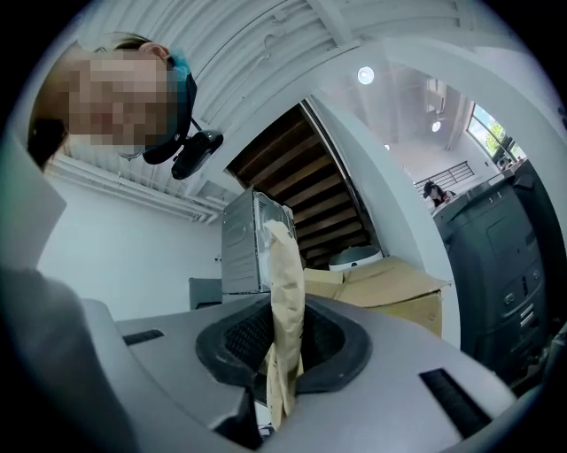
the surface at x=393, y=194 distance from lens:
42 cm
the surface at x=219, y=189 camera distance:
216 cm
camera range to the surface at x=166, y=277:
162 cm
